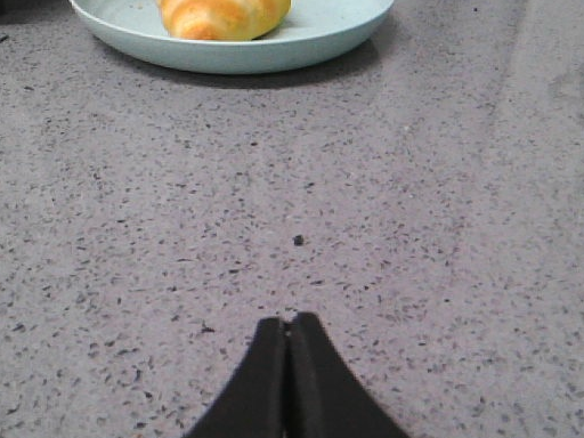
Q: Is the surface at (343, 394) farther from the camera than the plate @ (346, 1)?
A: no
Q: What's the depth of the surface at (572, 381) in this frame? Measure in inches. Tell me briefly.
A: I'd estimate 6.2 in.
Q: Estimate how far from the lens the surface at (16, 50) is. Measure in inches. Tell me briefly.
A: About 12.7 in.
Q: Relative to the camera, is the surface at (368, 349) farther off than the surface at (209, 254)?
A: no
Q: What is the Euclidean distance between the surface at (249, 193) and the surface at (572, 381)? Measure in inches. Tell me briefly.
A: Best guess: 5.0 in.
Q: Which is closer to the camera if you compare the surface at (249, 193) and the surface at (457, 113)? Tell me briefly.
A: The nearer one is the surface at (249, 193).
